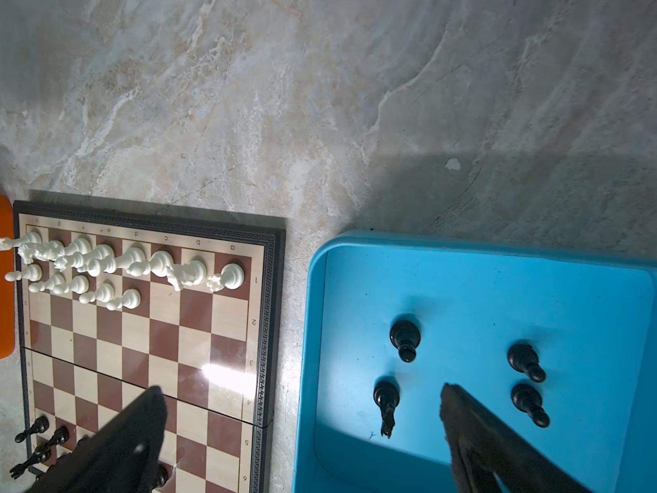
end effector lateral offset to the blue tray at (494, 290) ... 123 mm to the right
distance from camera to the blue tray at (494, 290) ... 174 mm
